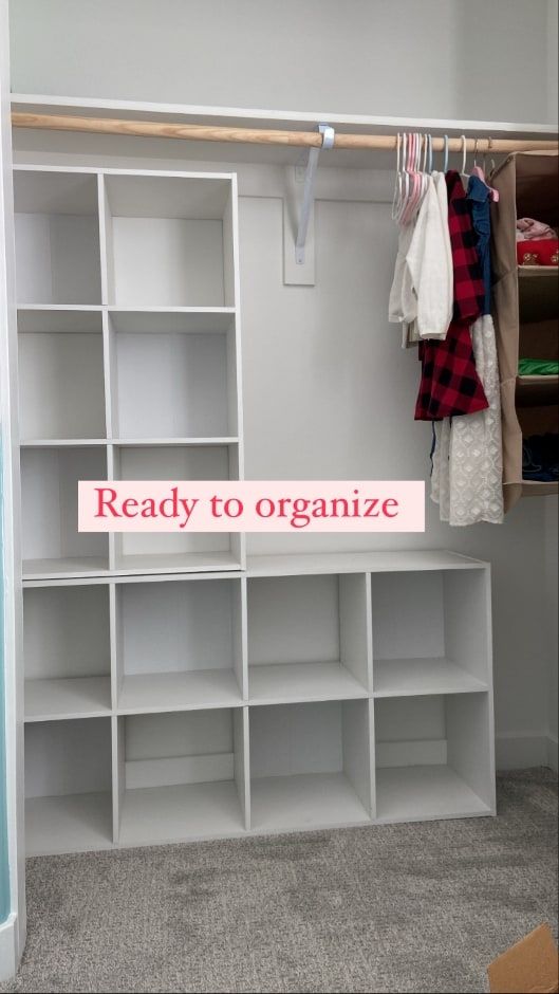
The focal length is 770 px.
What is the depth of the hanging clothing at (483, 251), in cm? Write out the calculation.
Edges: (473, 174), (490, 313)
Real span ≈ 37.3 cm
Apparent span = √((490 − 473)² + (313 − 174)²) = 140 px
Distance from the camera = focal length × real span ÷ apparent span = 770 × 37.3 ÷ 140 = 205.1 cm
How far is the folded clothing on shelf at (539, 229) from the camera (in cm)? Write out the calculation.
Edges: (516, 235), (556, 232)
Real span ≈ 11.0 cm
Apparent span = √((556 − 516)² + (235 − 232)²) = 40 px
Distance from the camera = focal length × real span ÷ apparent span = 770 × 11.0 ÷ 40 = 211.8 cm
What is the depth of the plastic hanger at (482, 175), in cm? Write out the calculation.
Edges: (486, 140), (494, 202)
Real span ≈ 16.9 cm
Apparent span = √((494 − 486)² + (202 − 140)²) = 63 px
Distance from the camera = focal length × real span ÷ apparent span = 770 × 16.9 ÷ 63 = 206.6 cm
